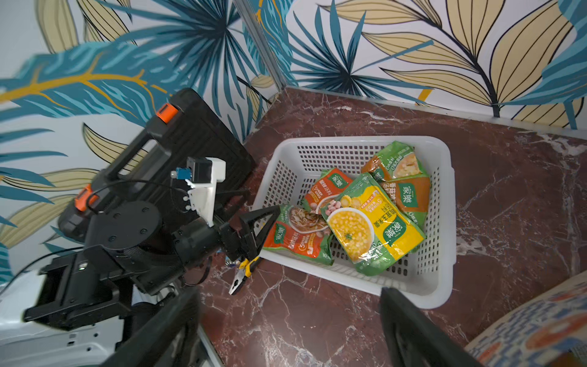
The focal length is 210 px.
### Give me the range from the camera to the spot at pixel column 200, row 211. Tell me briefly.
The distance from the camera to the spot at pixel column 200, row 211 is 305 mm.

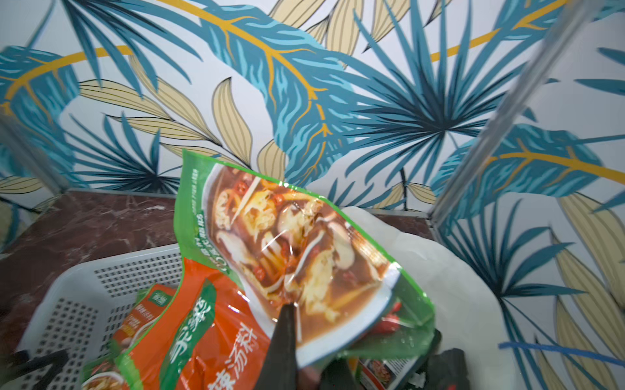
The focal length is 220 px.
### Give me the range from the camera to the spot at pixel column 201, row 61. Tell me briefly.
The distance from the camera to the spot at pixel column 201, row 61 is 461 mm.

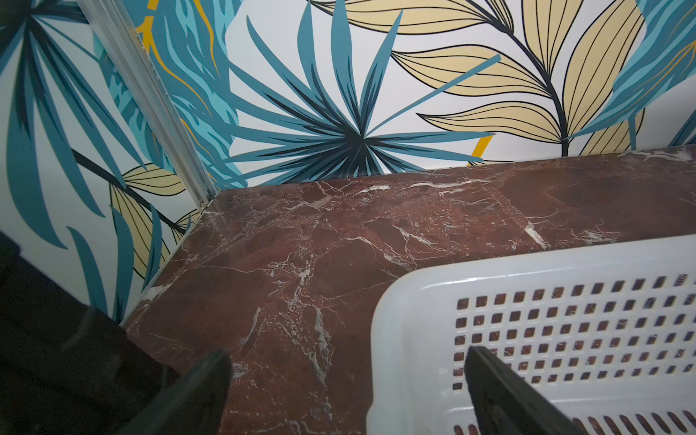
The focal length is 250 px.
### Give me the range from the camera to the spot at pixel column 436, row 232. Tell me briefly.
The distance from the camera to the spot at pixel column 436, row 232 is 312 mm.

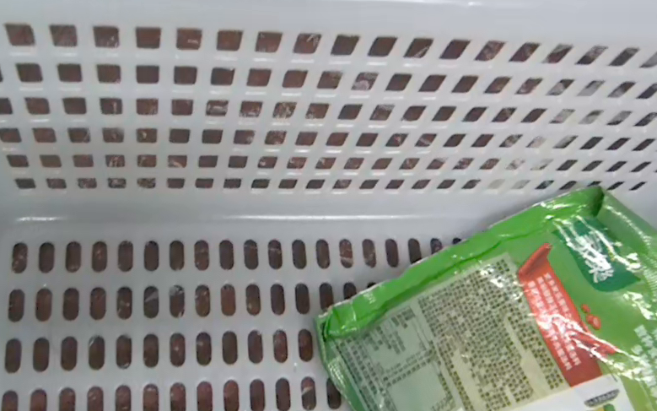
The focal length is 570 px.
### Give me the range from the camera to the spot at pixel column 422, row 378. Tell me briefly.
The distance from the camera to the spot at pixel column 422, row 378 is 216 mm.

